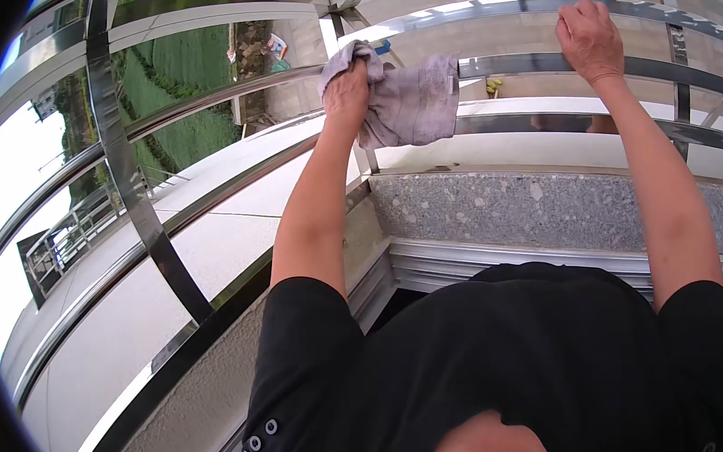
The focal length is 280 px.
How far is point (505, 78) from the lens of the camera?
4042 mm

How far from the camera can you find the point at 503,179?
0.39 metres

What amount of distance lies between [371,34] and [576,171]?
429mm

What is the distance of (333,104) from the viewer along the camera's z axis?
0.41m

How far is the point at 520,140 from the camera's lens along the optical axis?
535 mm

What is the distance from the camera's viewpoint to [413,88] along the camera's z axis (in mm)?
413

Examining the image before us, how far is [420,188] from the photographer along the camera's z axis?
1.582ft

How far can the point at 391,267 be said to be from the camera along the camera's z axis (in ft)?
1.94

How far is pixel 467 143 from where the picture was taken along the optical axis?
634 millimetres

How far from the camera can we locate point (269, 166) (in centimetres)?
36.3

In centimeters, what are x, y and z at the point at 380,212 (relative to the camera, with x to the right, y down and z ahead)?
(3.8, -2.8, 56.2)

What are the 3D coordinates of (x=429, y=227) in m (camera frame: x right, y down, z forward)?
(0.128, 0.003, 0.515)

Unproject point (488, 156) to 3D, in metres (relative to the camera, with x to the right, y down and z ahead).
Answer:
(0.290, -0.161, 0.574)
